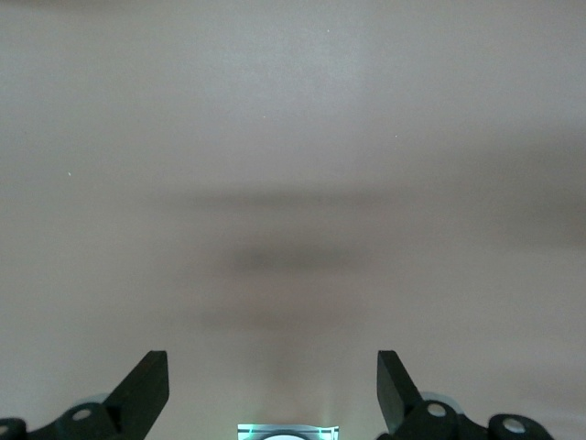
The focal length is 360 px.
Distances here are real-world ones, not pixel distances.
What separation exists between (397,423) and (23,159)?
0.622 metres

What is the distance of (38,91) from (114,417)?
55.0 cm

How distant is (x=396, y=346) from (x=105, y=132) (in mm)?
589

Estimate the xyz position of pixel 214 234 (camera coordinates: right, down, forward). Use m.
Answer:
(-0.129, 0.016, 0.565)

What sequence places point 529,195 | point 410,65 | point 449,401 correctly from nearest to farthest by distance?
point 410,65 < point 529,195 < point 449,401

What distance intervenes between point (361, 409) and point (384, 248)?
1.092 feet

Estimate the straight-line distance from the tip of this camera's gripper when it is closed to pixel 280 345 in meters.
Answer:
0.491

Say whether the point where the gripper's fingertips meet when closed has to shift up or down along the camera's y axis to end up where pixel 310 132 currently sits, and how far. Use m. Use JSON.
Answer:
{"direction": "up", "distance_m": 0.195}

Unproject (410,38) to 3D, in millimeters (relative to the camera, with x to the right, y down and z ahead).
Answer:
(156, -252, 478)

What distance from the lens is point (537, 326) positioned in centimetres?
62.3

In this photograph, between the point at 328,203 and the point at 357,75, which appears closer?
the point at 357,75

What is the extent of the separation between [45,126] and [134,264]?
0.241 meters

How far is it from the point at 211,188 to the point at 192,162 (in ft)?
0.154

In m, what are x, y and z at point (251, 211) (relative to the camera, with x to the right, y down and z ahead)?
(-0.069, -0.020, 0.554)

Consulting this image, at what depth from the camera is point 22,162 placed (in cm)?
52.7

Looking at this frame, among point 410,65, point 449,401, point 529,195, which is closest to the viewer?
point 410,65

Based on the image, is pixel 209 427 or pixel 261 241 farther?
pixel 209 427

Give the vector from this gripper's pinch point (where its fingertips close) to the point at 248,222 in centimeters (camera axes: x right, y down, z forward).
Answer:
(-6.4, -6.5, 39.5)

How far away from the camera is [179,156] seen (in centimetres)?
52.6

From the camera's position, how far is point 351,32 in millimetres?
476

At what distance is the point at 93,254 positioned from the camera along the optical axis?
0.574 metres

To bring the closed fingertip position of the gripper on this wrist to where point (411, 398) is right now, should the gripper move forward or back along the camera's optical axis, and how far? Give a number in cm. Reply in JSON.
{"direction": "back", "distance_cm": 5.0}

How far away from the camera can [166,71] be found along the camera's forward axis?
1.605 feet

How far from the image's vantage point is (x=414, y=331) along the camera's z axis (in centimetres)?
62.3

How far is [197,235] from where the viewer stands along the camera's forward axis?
1.854 ft

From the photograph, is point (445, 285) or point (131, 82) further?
point (445, 285)

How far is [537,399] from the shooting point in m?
0.673
